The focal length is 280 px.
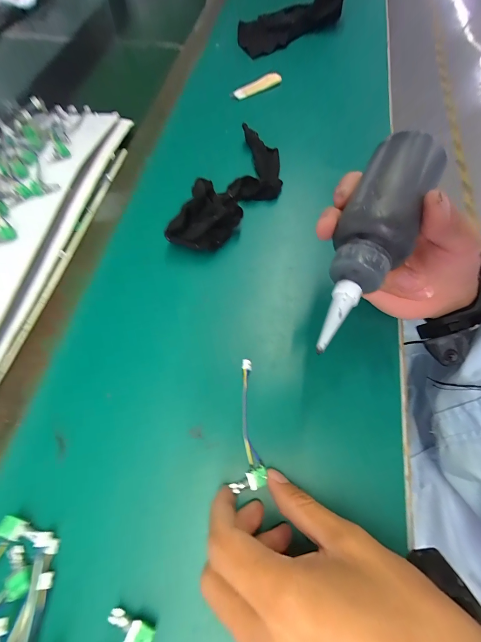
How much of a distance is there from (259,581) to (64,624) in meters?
0.146

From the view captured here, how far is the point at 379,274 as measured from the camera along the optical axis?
5.89 inches

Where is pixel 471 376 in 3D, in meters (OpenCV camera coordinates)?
(0.213, 0.051, 0.256)

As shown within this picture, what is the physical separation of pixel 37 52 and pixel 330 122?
60.5cm

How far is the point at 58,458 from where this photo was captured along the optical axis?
0.729ft

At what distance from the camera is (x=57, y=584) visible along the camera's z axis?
7.21 inches

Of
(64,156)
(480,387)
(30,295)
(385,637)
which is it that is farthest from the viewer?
(64,156)

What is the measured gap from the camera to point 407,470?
20.8cm

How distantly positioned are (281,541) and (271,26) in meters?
0.670

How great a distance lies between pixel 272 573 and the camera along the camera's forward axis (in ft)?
0.421

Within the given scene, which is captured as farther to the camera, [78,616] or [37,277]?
[37,277]

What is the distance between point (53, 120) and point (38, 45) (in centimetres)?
31.6

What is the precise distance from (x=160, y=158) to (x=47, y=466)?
1.367 ft

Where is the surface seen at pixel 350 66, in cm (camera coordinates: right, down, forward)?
(21.5, -49.6, 54.2)

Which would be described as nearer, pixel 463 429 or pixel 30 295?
pixel 463 429

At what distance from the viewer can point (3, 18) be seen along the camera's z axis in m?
0.573

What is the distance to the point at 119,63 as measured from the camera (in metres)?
0.586

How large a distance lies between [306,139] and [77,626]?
0.780m

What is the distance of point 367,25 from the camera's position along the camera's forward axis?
510mm

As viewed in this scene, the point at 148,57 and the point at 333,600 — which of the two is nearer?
the point at 333,600

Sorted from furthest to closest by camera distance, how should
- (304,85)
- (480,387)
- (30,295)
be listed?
(304,85) → (30,295) → (480,387)

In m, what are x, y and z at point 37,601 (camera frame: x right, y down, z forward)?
(-0.128, 0.177, 0.176)

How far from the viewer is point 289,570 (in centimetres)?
12.9
